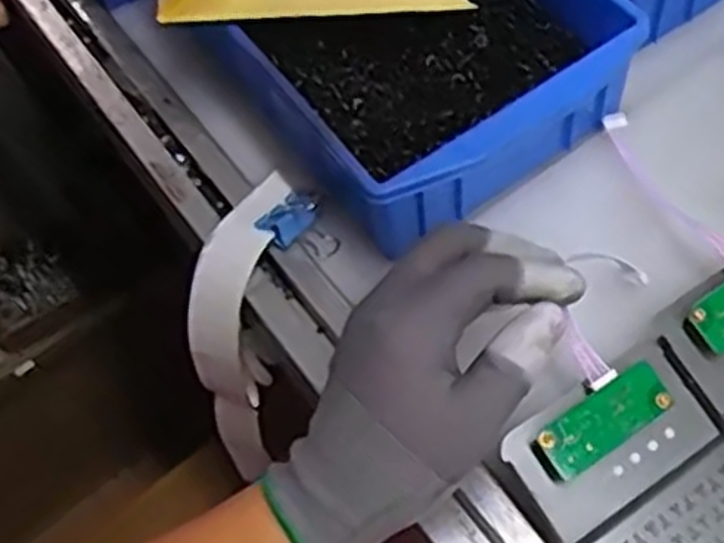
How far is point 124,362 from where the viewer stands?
1059 mm

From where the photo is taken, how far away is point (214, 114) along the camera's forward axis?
54.2 cm

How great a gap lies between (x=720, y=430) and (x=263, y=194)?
0.267 meters

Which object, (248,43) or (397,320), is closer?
(397,320)

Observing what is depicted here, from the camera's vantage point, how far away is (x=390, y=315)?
39.0cm

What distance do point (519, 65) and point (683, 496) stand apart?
0.795ft

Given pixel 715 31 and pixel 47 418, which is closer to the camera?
pixel 715 31

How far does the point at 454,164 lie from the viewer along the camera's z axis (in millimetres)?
431

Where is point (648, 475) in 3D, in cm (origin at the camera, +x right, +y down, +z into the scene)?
(12.8, 9.2, 40.9)

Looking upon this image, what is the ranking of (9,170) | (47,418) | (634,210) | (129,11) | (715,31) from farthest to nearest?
(9,170)
(47,418)
(129,11)
(715,31)
(634,210)

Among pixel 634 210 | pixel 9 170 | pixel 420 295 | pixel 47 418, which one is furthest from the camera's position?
pixel 9 170

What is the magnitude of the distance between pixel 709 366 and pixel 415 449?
0.150 m

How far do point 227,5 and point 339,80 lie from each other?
72mm

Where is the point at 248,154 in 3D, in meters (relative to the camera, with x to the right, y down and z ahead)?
(-0.062, -0.066, 0.528)

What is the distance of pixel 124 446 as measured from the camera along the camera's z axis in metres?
1.155

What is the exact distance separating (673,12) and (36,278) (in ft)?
2.614

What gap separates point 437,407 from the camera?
374mm

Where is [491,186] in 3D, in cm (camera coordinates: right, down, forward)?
(6.8, -4.4, 48.0)

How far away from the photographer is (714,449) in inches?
16.01

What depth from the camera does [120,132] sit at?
53.6 centimetres

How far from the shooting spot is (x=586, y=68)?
0.444m

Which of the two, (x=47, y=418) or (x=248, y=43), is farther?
(x=47, y=418)

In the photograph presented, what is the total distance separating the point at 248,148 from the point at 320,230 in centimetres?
6.6
